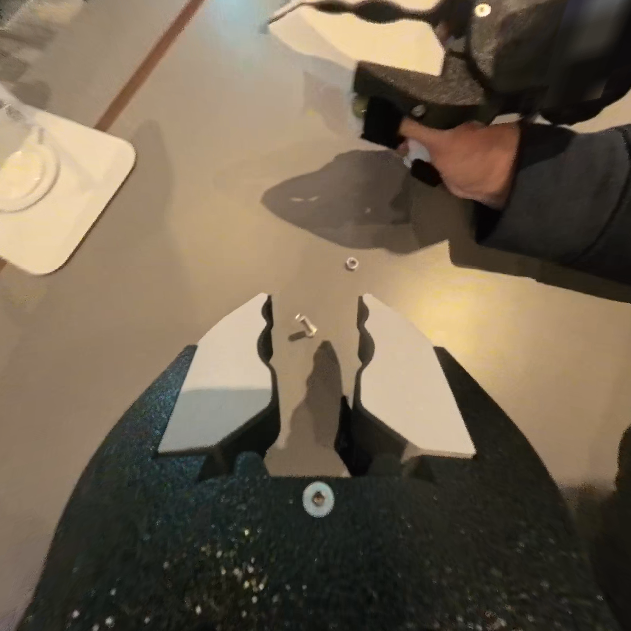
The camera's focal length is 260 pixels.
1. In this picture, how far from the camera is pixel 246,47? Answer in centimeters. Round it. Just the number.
31
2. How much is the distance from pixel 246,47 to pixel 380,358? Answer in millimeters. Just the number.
409
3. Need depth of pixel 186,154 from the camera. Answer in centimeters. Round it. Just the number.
28
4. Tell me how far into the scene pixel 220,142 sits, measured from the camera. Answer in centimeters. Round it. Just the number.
28
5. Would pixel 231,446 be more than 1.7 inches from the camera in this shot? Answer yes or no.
Yes
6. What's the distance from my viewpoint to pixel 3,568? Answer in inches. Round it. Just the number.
8
